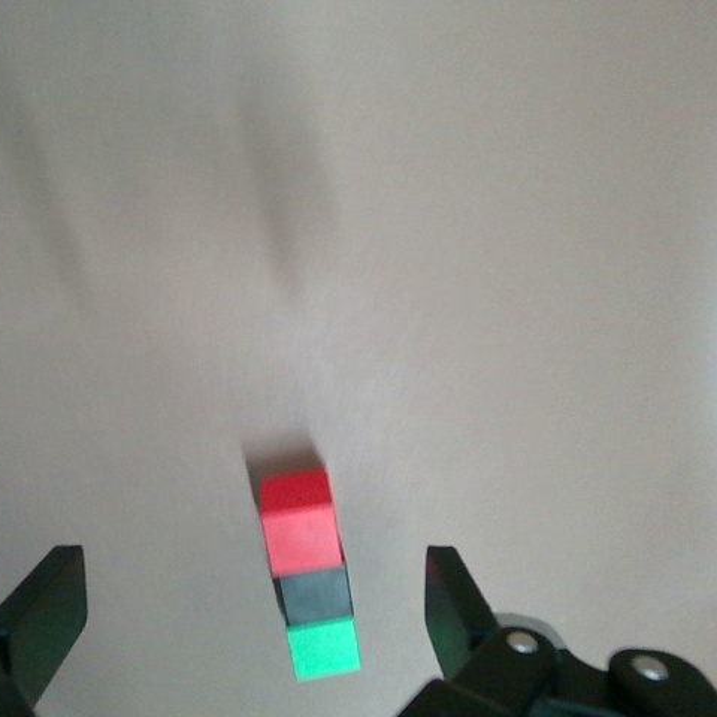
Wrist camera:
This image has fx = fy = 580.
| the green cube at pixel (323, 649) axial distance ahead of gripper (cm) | 11 |
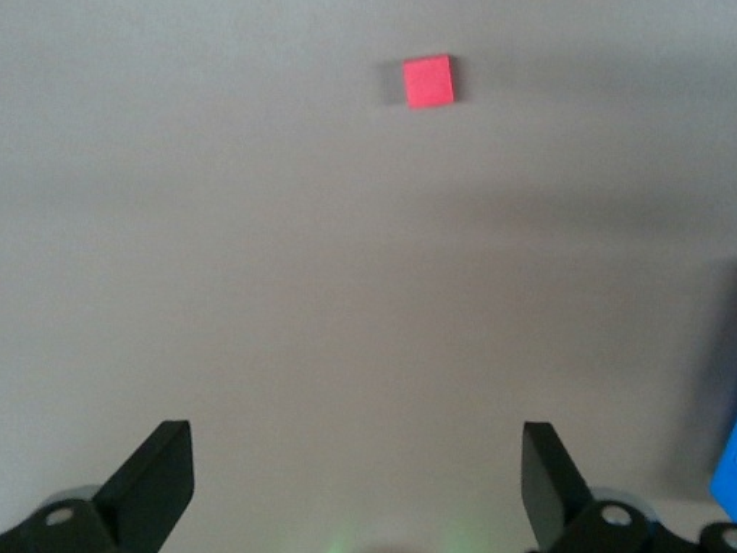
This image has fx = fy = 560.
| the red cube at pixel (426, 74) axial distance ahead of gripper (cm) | 28 |
